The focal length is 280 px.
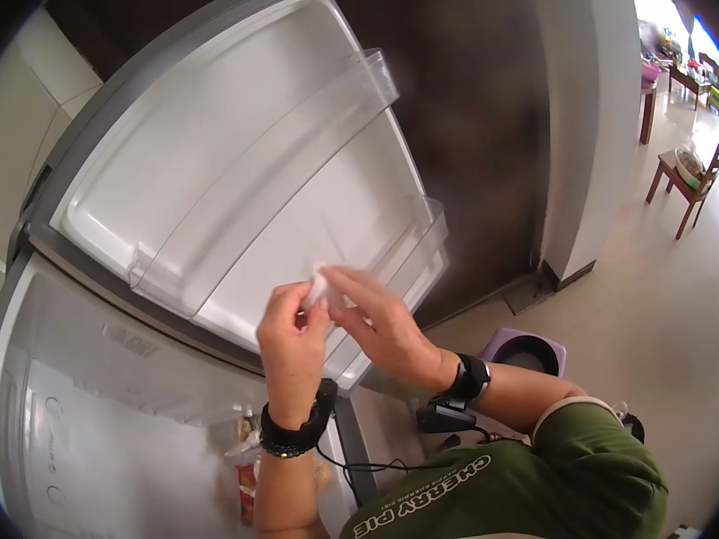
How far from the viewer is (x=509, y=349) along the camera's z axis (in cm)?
77.5

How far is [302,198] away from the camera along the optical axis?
1.246 ft

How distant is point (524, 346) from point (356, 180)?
0.78m

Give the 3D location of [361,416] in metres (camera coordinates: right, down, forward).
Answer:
(0.004, 0.399, 0.676)

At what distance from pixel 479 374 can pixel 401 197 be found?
0.34 metres

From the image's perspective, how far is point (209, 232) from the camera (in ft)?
0.93

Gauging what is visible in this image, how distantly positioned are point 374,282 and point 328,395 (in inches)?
5.36

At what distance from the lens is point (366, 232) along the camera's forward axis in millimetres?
501

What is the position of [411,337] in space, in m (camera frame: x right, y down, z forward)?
(0.049, 0.064, 0.253)

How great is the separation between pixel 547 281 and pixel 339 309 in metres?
1.32

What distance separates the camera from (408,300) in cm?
70.9

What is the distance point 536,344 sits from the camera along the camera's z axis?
77.6 centimetres

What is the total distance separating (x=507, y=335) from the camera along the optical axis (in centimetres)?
78.2

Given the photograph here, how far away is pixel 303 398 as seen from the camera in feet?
0.73

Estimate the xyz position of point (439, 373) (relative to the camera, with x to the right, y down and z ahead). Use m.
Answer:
(0.080, 0.103, 0.253)

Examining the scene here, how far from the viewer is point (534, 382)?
0.828ft
